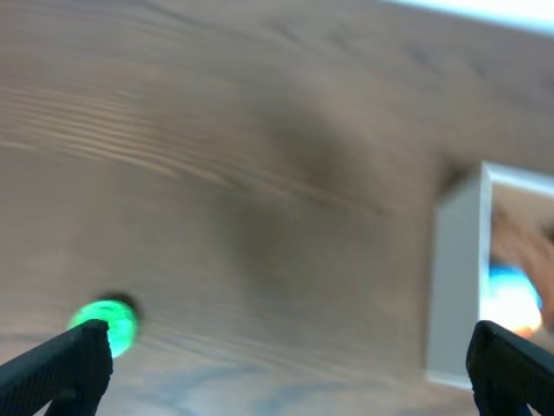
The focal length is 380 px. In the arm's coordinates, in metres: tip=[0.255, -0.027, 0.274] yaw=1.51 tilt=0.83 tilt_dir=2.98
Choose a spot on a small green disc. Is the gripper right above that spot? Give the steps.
Small green disc: at (111, 311)
Where the gripper would land: (249, 349)
Offset right in the picture ≈ -0.128 m
Offset up in the picture ≈ 0.031 m
Picture right, in the arm's axes = (cos(yaw), sin(yaw)) = (cos(1.51), sin(1.51)) = (0.061, 0.998)
Picture up, in the arm's axes = (-sin(yaw), cos(yaw)) = (-0.998, 0.061)
Move = offset right × picture right + offset up × picture up = -0.128 × (0.061, 0.998) + 0.031 × (-0.998, 0.061) = (-0.039, -0.126) m
New position = tip + move = (0.255, -0.027) + (-0.039, -0.126) = (0.216, -0.153) m
Length of the move = √((-0.039)² + (-0.126)²) = 0.132 m
Lined up (within 0.02 m)? 0.132 ≥ 0.02, so no
